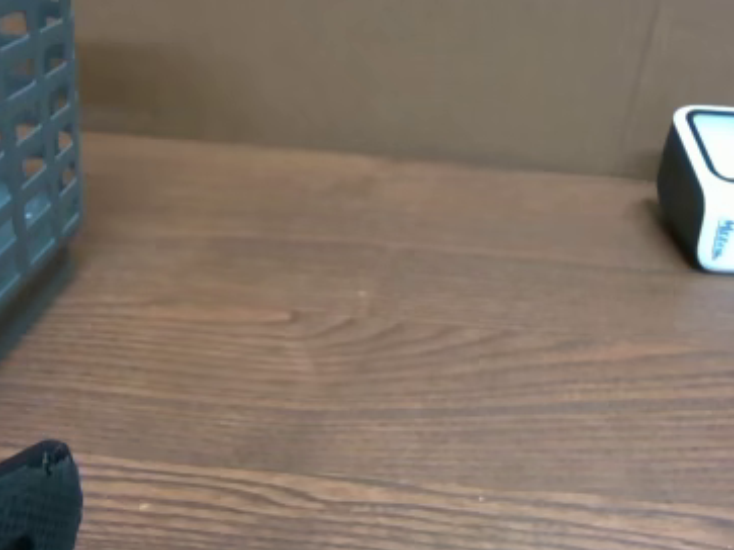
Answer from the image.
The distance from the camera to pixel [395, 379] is 36.3 cm.
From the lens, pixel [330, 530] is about 28.3 cm away.
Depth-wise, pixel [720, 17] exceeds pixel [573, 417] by 18.1 cm.
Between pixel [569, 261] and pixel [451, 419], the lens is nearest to pixel [451, 419].
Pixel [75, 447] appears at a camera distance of 31.9 cm.
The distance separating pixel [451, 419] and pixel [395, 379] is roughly 4.1 cm.
